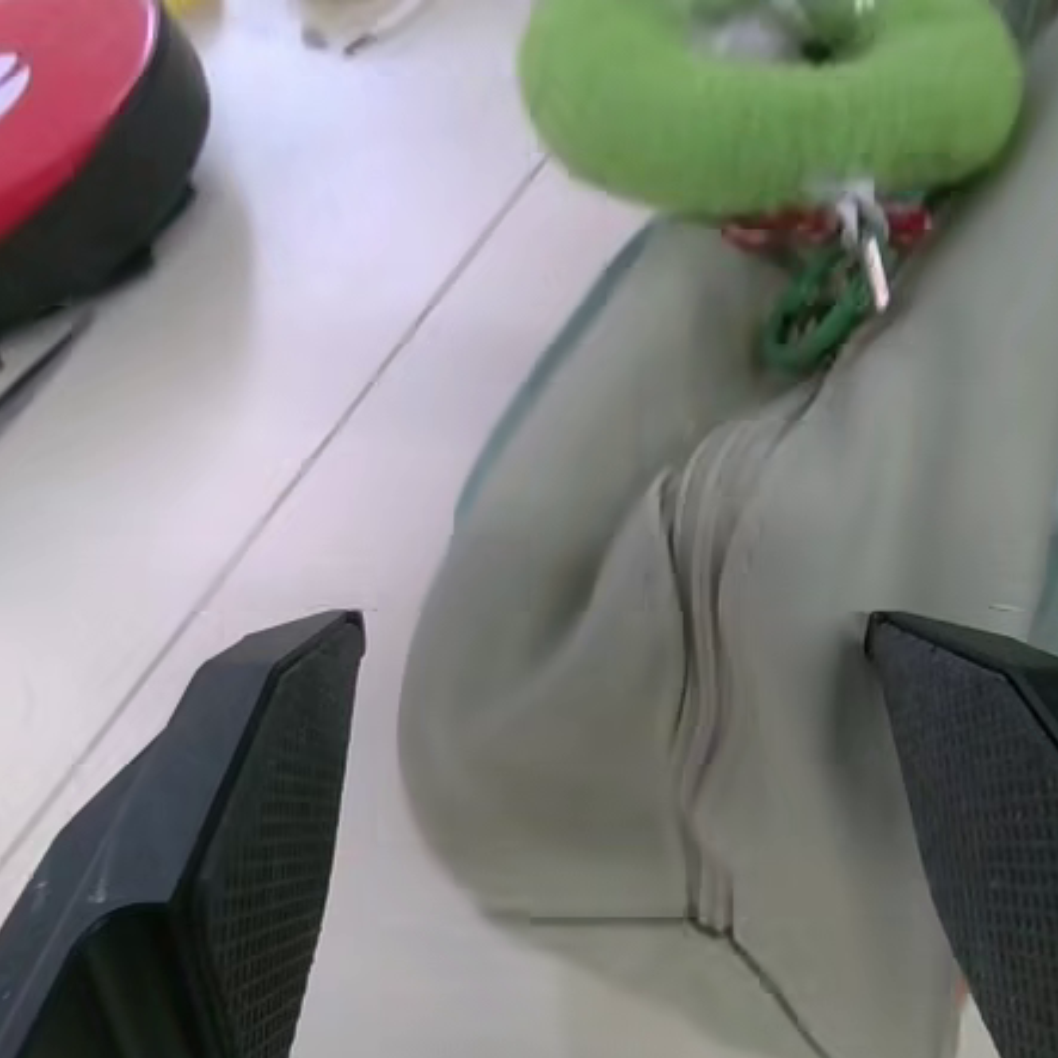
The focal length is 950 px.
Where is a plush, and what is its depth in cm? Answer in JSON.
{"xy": [686, 130], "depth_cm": 12.8}
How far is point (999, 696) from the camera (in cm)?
7.7
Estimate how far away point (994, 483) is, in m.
0.112
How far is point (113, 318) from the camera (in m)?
0.406
